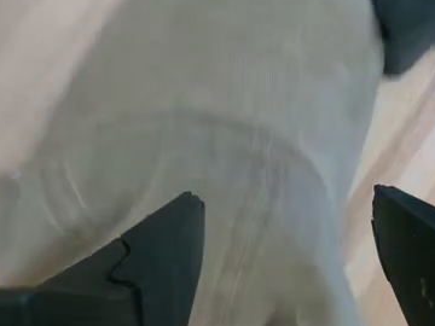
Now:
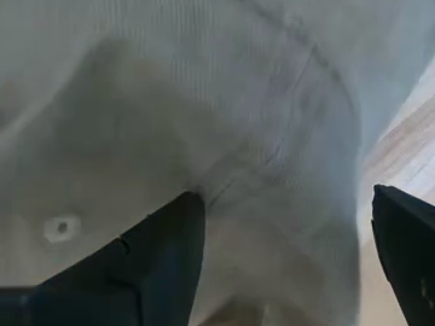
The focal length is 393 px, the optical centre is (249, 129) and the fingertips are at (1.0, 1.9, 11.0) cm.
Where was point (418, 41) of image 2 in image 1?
[346, 121]
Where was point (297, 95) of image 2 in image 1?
[270, 167]
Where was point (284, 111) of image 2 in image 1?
[262, 176]
